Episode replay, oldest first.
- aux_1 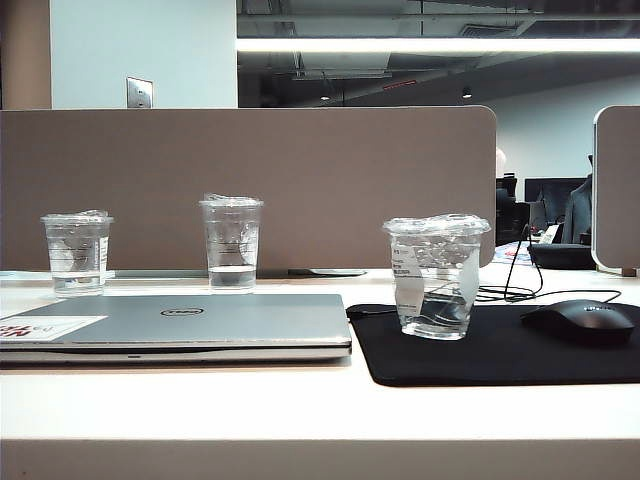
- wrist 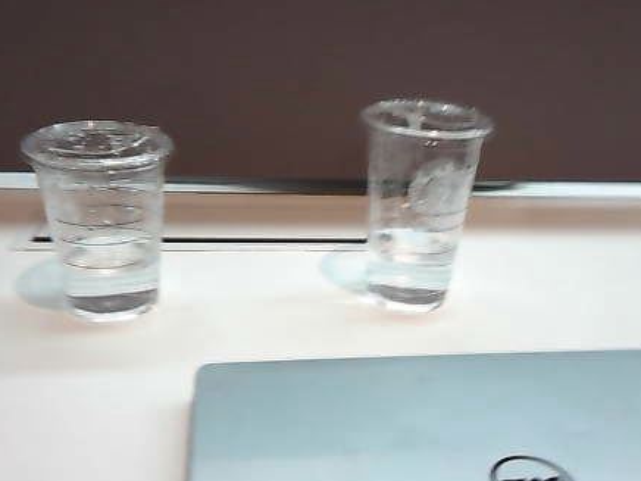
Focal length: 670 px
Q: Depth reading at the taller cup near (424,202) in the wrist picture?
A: Approximately 471 millimetres
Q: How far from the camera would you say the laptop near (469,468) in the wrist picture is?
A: Approximately 326 millimetres
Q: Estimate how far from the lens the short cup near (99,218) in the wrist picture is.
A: Approximately 443 millimetres
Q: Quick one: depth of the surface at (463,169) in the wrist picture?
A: Approximately 468 millimetres
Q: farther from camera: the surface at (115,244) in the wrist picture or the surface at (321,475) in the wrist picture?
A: The surface at (115,244) in the wrist picture
